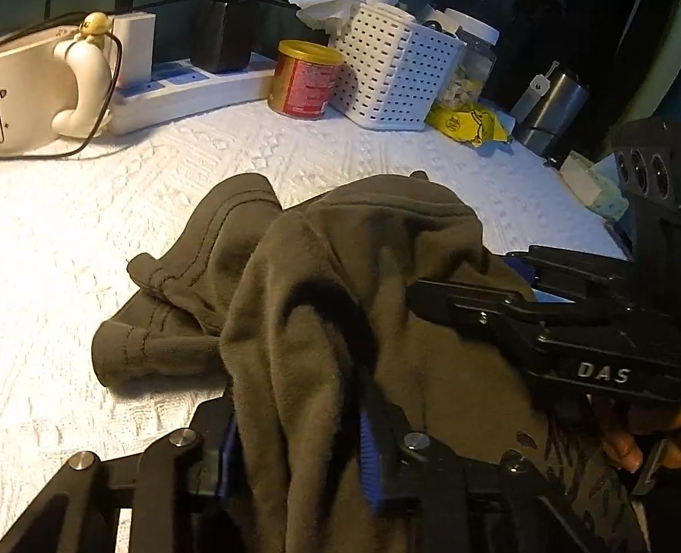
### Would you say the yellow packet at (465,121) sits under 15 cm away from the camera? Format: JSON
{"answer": false}

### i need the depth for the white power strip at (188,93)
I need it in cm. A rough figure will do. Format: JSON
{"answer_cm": 21}

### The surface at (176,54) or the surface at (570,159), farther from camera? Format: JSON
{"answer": "surface at (570,159)"}

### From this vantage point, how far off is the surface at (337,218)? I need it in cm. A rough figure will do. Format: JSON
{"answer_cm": 15}

